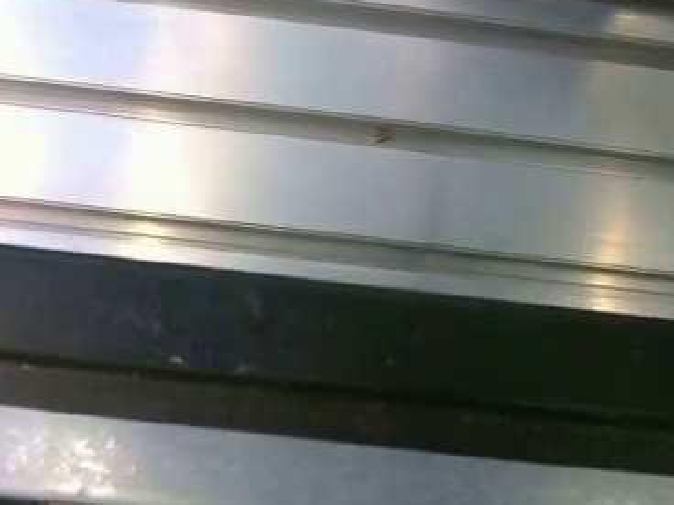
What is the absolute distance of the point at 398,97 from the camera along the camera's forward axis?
0.24 m

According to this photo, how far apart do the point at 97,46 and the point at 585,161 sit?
167 mm

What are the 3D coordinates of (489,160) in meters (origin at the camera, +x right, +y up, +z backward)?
(0.052, 0.031, -0.245)

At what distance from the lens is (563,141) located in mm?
243

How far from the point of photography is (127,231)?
236mm

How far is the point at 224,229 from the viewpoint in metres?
0.24

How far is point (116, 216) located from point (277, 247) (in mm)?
53

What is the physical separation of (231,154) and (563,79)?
0.376ft

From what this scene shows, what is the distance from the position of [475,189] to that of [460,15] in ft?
0.20

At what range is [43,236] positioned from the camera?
23.3 centimetres

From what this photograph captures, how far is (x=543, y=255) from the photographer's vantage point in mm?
239

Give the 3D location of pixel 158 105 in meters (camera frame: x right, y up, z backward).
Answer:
(-0.059, 0.048, -0.244)

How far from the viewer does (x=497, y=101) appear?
24.6 cm

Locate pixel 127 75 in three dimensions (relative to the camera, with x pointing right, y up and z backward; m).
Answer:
(-0.069, 0.058, -0.244)

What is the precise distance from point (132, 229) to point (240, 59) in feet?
0.22

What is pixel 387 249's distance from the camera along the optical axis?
0.24 m

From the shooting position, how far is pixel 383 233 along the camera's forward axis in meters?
0.24

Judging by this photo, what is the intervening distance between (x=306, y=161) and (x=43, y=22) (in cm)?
9.8
